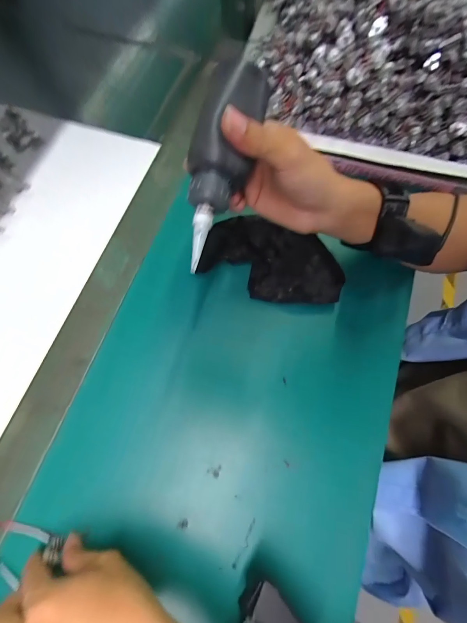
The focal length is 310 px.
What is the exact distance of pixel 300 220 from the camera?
10.51 inches

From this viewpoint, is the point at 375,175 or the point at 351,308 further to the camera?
the point at 375,175

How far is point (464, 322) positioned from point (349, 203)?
19.1 cm

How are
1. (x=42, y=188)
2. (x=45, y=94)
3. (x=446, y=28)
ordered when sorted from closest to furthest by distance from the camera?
1. (x=446, y=28)
2. (x=42, y=188)
3. (x=45, y=94)

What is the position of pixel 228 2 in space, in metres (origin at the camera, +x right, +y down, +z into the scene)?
(-0.008, -0.462, 0.461)

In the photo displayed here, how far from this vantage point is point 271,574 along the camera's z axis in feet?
0.89

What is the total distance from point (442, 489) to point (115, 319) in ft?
1.17

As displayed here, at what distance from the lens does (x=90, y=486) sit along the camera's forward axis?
304 mm

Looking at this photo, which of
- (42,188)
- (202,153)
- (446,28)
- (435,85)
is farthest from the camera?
(42,188)

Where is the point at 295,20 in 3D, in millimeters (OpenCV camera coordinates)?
(91, -427, 452)

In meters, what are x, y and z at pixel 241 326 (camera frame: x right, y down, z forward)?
(0.009, 0.017, 0.363)

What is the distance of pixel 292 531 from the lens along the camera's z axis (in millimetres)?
296

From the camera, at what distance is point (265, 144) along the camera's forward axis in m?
0.21

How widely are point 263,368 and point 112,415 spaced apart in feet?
0.58

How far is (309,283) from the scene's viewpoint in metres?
0.31

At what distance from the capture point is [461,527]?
0.21 meters

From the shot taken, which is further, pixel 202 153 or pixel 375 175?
pixel 375 175

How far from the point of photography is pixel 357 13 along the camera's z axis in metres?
0.33

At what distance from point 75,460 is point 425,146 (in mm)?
541

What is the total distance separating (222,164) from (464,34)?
0.33 metres

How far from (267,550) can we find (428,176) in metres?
0.44

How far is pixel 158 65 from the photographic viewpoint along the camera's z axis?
48.9 cm
